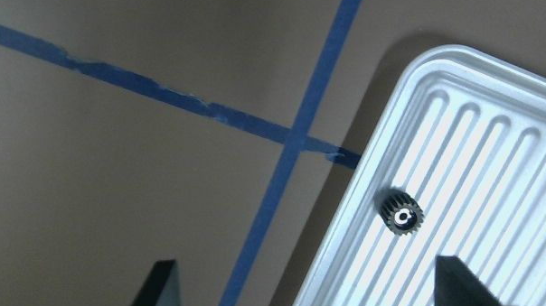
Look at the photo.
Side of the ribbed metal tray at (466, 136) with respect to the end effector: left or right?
right
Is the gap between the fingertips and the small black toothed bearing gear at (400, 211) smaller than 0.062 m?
no
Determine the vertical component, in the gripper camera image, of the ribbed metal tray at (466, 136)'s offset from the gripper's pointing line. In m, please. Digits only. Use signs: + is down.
-0.038
